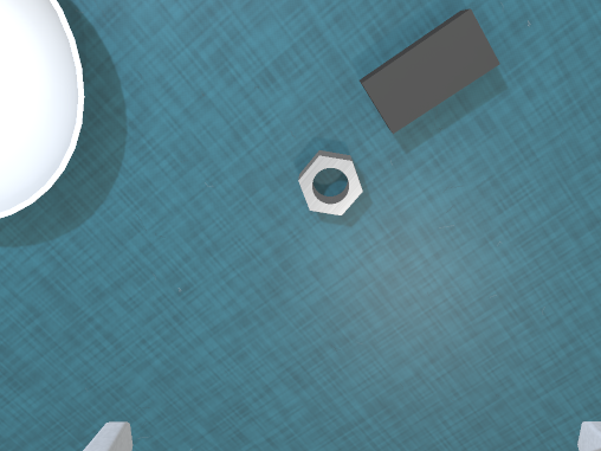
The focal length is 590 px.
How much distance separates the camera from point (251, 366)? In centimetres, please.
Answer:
38.9 cm.
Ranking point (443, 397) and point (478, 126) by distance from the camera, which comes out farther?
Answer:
Point (443, 397).
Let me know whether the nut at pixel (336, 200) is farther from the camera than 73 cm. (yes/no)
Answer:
No.
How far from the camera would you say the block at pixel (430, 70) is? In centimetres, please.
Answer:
30.7 cm.
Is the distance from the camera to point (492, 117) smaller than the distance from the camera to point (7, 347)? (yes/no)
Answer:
Yes.
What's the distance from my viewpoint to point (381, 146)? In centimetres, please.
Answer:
34.2 cm.
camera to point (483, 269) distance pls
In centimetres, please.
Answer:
36.3 cm.
